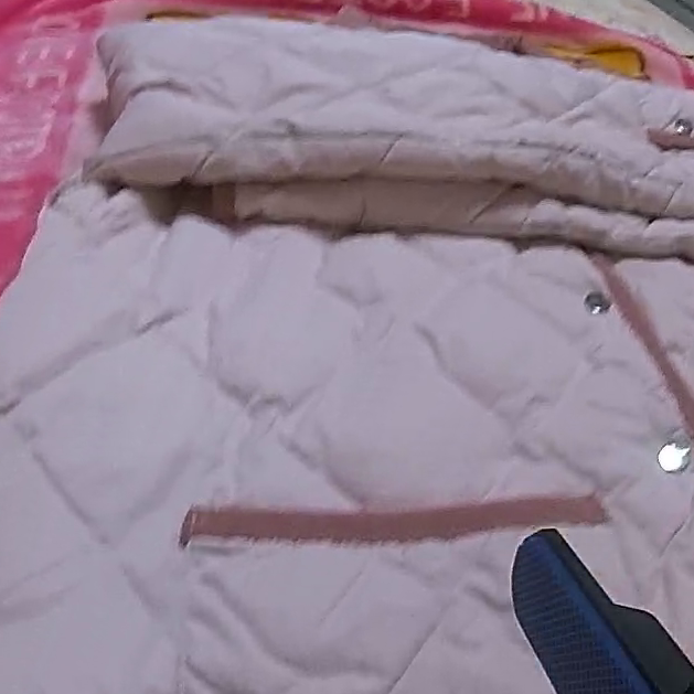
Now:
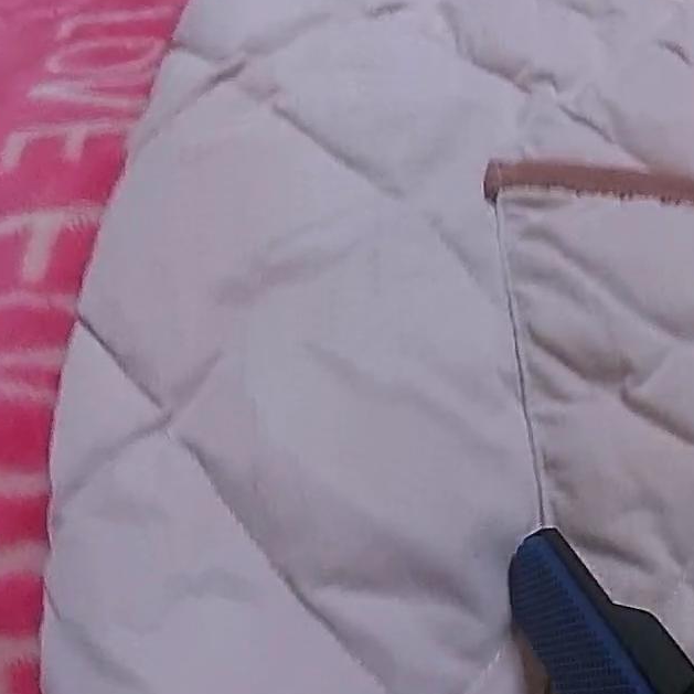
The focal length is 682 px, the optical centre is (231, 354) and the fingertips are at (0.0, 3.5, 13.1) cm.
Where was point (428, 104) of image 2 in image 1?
[148, 456]
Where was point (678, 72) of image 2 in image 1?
[416, 372]
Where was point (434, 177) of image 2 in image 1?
[137, 527]
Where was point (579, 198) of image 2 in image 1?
[255, 545]
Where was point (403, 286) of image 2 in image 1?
[91, 628]
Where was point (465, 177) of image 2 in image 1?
[165, 525]
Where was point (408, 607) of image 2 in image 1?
out of view
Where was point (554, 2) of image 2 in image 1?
[326, 288]
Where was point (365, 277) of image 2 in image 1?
[66, 619]
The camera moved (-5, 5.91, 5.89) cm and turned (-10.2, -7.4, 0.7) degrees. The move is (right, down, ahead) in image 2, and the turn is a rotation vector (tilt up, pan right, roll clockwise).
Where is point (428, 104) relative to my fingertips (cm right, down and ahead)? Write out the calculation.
In image 1: (148, 456)
Lens distortion: too large to triangulate
Depth by eye ≈ 17.2 cm
Right of the camera ≈ 5.4 cm
Down from the camera ≈ -6.8 cm
From the fingertips = (right, down, depth) - fingertips = (5.4, -6.8, 17.2) - (0.0, 3.5, 13.1) = (5.4, -10.3, 4.1) cm
Would closing now pinch that exact spot? no
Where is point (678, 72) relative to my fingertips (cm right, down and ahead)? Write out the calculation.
In image 1: (416, 372)
Lens distortion: too large to triangulate
Depth by eye ≈ 18.5 cm
Right of the camera ≈ 15.6 cm
Down from the camera ≈ -9.8 cm
From the fingertips = (right, down, depth) - fingertips = (15.6, -9.8, 18.5) - (0.0, 3.5, 13.1) = (15.6, -13.3, 5.4) cm
Would closing now pinch that exact spot? no
